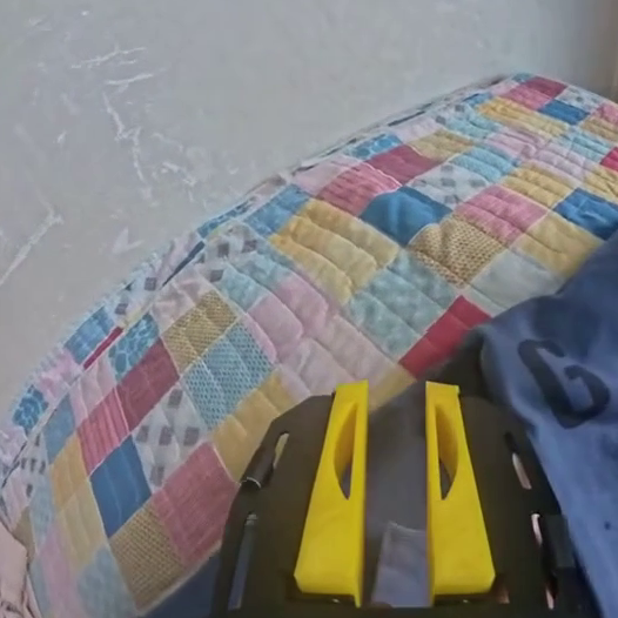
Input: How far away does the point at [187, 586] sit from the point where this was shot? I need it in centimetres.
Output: 18.5
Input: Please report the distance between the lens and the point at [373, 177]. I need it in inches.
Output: 14.6
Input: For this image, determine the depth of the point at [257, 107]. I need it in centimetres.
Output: 38.9
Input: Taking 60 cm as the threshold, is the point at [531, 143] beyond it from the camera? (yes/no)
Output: no
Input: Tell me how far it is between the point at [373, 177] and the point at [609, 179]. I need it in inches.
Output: 11.4
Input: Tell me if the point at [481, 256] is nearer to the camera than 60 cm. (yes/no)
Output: yes
